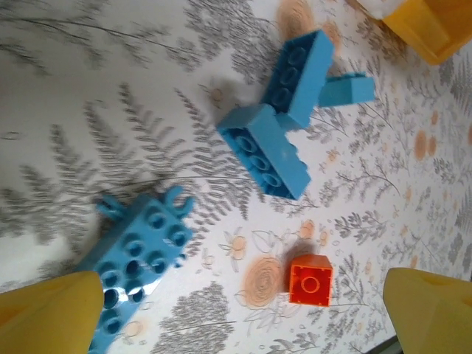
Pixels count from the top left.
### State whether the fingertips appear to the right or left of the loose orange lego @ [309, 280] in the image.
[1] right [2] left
2

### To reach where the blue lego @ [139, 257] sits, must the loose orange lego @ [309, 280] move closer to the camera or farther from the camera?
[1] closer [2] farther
1

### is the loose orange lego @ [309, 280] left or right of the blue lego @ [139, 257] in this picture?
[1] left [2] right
2

